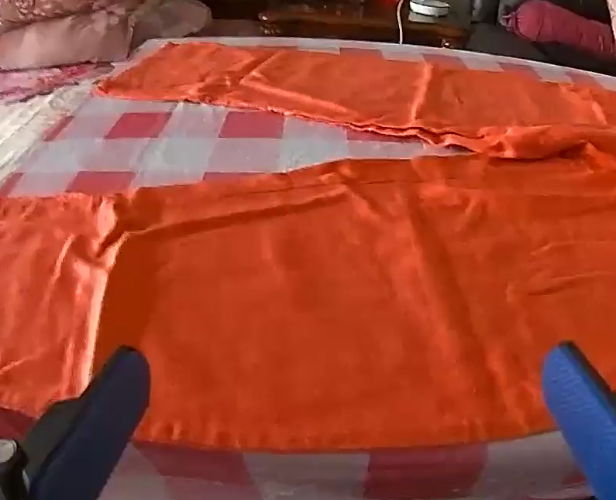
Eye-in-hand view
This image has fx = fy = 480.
Estimate the distance between the camera and pixel (75, 121). Tell me briefly. -> Its depth is about 17.5in.
which one closer to camera, pixel (587, 287) or pixel (195, 15)? Tell me briefly. -> Pixel (587, 287) is closest.
How much larger is the depth of pixel (436, 111) than that of pixel (369, 432)? Tell me briefly. -> My estimate is 9.4in.
From the camera, how far is pixel (175, 316)? Tell me briefly. -> Its depth is about 9.7in.
how far is pixel (195, 15) from pixel (369, 432) in real life
Tell me briefly. -> It comes to 60.9in.
Estimate the camera's range to pixel (436, 362). Tell me briefly. -> The depth is 8.9in.
